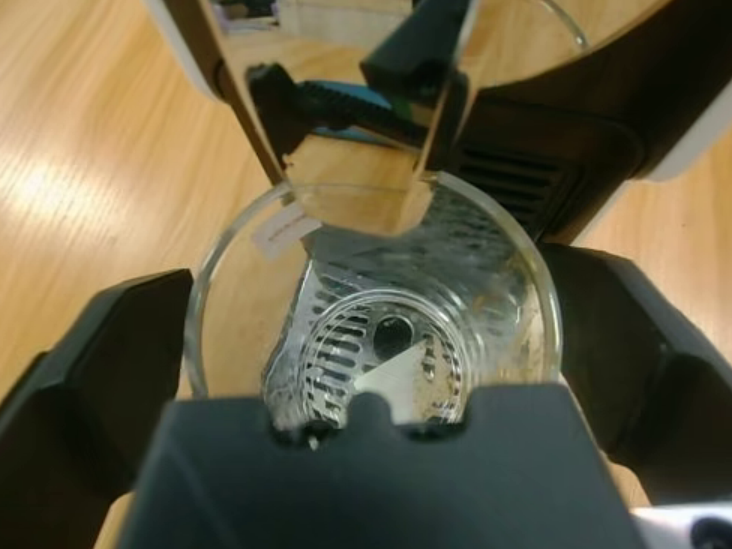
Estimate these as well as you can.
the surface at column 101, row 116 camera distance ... 25 cm.
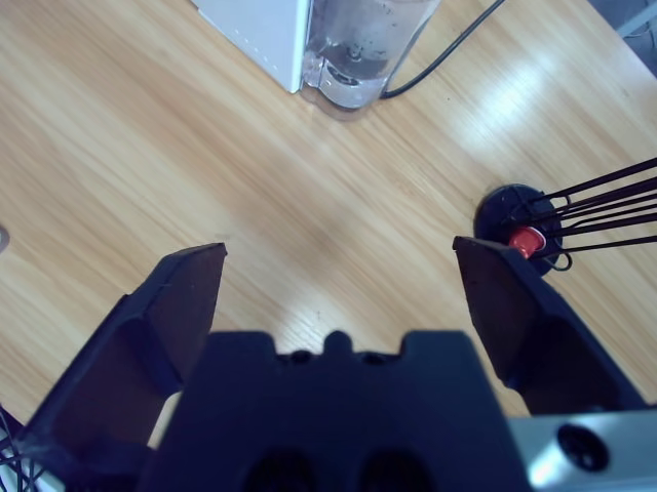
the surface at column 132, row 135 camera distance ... 28 cm.
